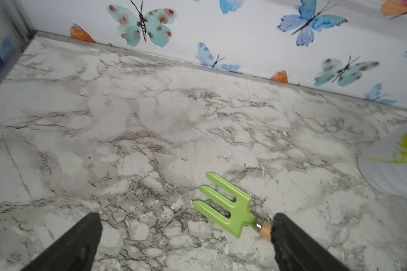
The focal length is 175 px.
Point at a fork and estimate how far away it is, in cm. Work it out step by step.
Pixel: (228, 207)
Endpoints: (224, 228), (247, 193)
Size in pixels = sqrt((247 - 224)^2 + (228 - 193)^2) = 42 px
Physical size: about 7.0 cm
Distance from the camera = focal length * physical size / size in pixels = 175 * 7.0 / 42 = 29.2 cm
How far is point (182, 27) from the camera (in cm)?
39.7
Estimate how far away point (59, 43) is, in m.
0.40
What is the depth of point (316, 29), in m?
0.39
